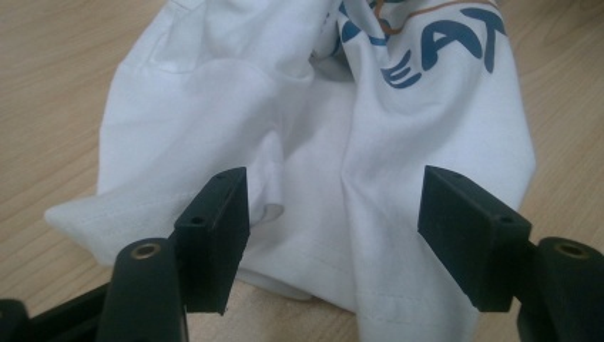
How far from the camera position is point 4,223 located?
14.3 cm

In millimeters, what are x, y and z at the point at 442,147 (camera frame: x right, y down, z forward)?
(59, -10, 131)

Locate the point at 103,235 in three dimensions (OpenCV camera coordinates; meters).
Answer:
(-0.066, 0.021, 0.102)

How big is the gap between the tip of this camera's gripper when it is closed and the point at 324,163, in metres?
0.031

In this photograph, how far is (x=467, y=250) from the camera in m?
0.075

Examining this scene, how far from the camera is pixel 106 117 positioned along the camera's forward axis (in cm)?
16.6

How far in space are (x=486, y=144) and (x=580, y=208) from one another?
0.054 meters

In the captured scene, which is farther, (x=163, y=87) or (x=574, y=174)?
(x=163, y=87)

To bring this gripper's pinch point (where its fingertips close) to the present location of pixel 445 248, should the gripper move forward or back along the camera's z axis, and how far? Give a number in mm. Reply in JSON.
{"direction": "back", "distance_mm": 29}

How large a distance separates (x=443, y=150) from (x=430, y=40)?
66 millimetres

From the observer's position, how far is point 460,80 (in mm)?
135

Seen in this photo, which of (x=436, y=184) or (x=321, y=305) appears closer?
(x=436, y=184)

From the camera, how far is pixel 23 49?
20.7cm

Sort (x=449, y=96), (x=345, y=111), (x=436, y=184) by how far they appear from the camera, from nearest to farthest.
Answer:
(x=436, y=184), (x=449, y=96), (x=345, y=111)

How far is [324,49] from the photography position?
0.172 metres

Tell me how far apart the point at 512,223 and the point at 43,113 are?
0.747 ft

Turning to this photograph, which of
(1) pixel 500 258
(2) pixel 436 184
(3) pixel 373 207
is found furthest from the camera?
(3) pixel 373 207

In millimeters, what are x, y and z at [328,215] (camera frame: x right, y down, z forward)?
(10, 18, 122)

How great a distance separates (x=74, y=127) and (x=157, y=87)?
0.164ft

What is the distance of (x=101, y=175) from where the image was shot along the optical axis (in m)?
0.140

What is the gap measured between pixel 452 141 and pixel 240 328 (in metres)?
0.114

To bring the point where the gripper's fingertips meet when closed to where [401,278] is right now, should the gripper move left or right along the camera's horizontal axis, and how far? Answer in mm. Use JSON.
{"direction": "right", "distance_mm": 21}

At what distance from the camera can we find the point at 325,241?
0.113 metres

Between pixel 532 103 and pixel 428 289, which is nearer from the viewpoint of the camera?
pixel 428 289

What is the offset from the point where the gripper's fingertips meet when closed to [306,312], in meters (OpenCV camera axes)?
(-0.008, 0.047, 0.005)

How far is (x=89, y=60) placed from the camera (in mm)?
198
